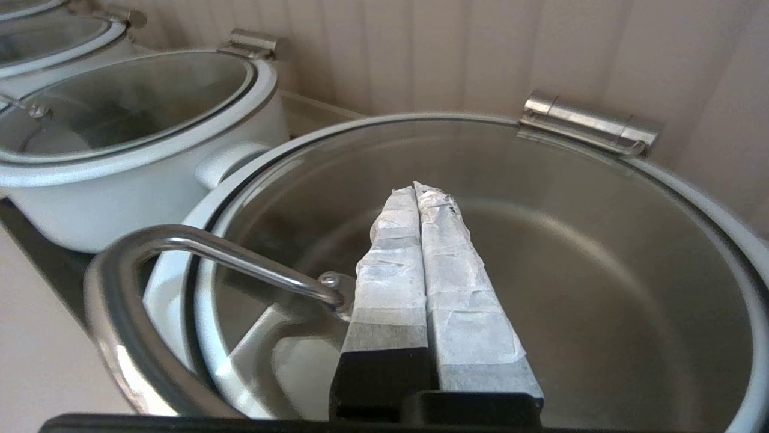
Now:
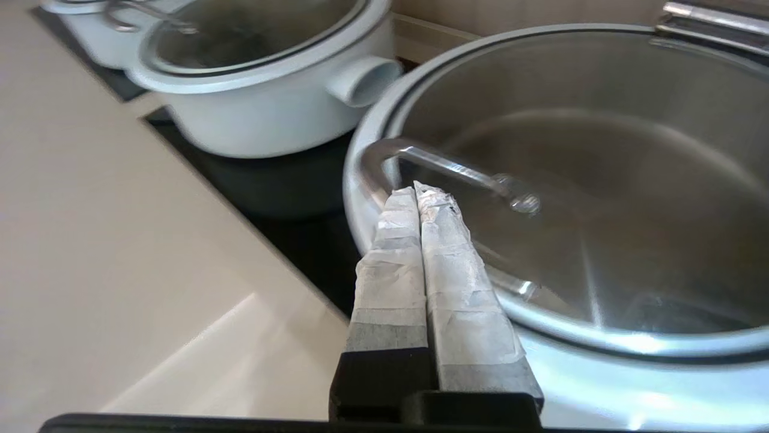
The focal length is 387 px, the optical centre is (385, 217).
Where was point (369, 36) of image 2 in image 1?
[251, 119]
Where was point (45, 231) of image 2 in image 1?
out of view
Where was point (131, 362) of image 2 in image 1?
out of view
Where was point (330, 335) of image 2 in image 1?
out of view
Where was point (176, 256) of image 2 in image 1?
out of view
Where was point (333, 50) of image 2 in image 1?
[205, 137]
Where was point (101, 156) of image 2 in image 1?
out of view
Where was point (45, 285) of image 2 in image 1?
out of view
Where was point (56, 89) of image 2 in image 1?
out of view
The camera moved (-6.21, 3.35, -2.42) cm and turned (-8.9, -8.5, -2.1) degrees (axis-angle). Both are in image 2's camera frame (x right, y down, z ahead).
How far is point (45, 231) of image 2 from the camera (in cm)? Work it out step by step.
Match in image 1: out of view, so can't triangulate
Depth: about 45.6 cm
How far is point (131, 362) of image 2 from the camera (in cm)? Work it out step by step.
Match in image 1: out of view, so can't triangulate
Depth: about 32.3 cm
